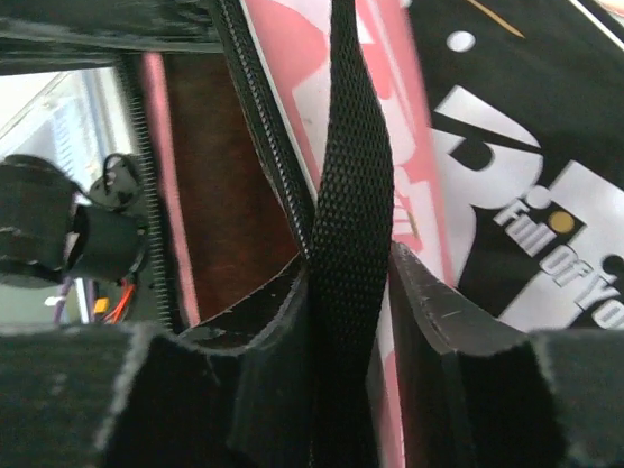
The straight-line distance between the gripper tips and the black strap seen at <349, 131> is 0.051 m.
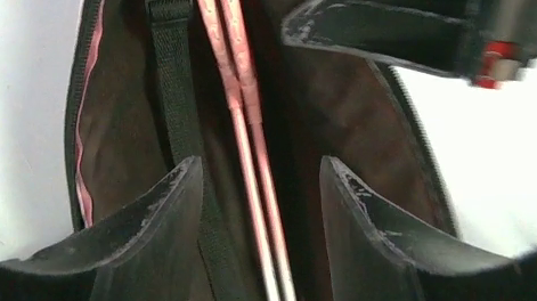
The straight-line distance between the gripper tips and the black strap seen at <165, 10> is 0.099 m.
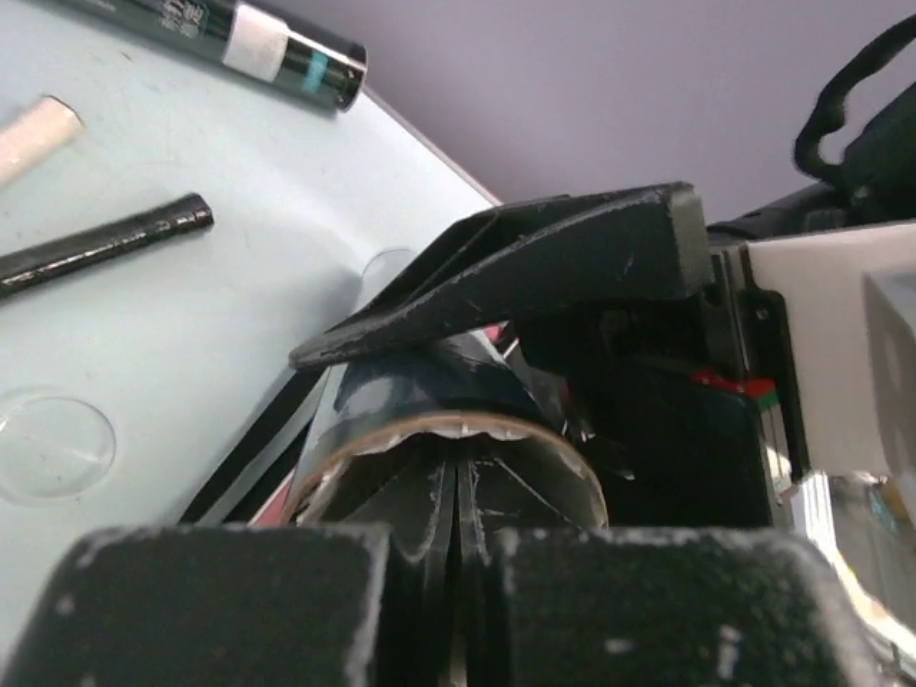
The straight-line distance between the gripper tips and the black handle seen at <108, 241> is 0.331 m.
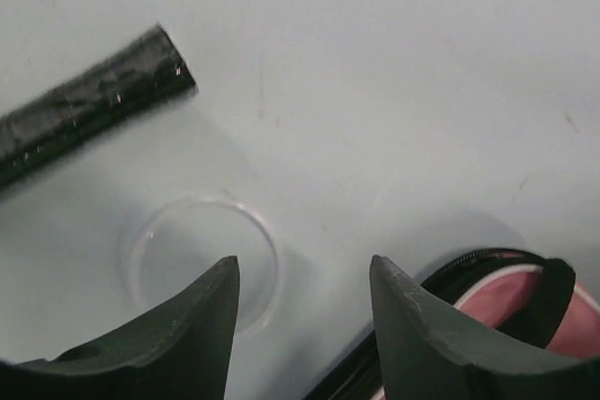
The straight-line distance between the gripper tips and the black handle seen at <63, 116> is 0.106 m.
